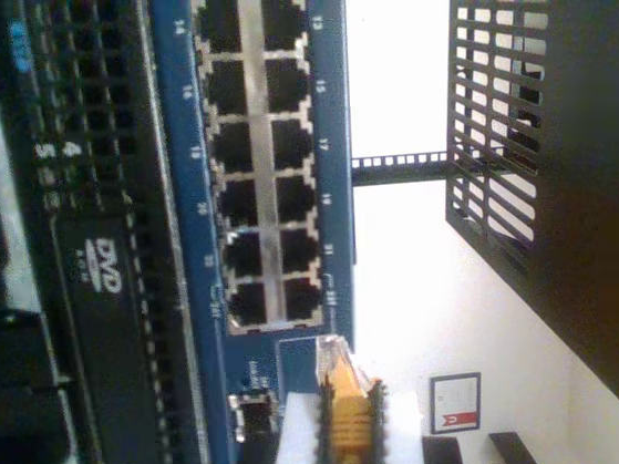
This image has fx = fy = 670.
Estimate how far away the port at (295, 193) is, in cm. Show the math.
Actual size ≈ 1.2 cm
Opposite edges: (294, 176), (297, 220)
Size in the image = √((297 - 294)² + (220 - 176)²) = 44 px
Depth = focal length · actual size / size in the image = 670 · 1.2 / 44 = 18.3 cm
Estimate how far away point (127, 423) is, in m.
0.175
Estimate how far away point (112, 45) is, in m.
0.143
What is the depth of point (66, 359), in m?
0.166
